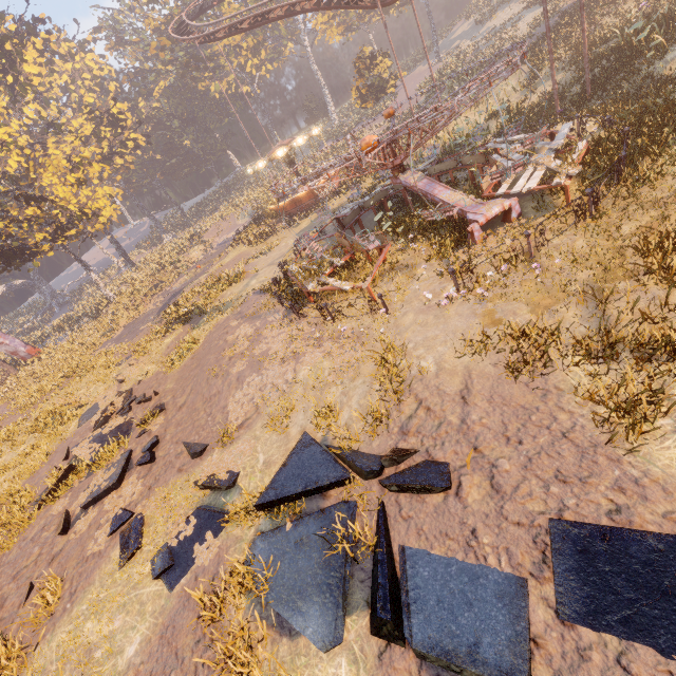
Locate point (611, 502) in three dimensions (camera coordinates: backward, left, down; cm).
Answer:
(-437, -353, 212)

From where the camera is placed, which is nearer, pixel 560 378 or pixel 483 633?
pixel 483 633

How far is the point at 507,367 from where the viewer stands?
253 inches

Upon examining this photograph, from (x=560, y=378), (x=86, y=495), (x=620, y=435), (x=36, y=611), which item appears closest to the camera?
(x=620, y=435)

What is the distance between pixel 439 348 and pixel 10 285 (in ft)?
284

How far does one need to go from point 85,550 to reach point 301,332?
26.7ft

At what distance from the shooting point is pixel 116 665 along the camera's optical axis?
5793mm

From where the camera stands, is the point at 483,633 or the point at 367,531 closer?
the point at 483,633

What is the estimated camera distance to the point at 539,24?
101 ft

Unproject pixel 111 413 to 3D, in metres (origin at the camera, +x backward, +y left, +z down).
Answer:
(-14.57, 9.77, 3.26)

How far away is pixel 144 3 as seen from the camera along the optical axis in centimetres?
6819

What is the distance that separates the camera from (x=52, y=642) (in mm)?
6801

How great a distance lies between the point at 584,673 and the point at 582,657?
12cm

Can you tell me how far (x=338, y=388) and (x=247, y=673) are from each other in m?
5.25

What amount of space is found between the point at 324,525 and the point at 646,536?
4.26 metres

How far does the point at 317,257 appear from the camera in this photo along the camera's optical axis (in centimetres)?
1281

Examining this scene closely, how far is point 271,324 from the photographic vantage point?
1322cm

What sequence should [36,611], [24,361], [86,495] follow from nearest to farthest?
[36,611], [86,495], [24,361]

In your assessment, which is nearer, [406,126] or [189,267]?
[406,126]

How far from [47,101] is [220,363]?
52.6 m

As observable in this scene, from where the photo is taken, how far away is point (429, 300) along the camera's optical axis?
30.5 feet

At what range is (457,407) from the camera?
20.9ft

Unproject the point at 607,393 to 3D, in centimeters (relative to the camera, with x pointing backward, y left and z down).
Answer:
(-536, -428, 88)
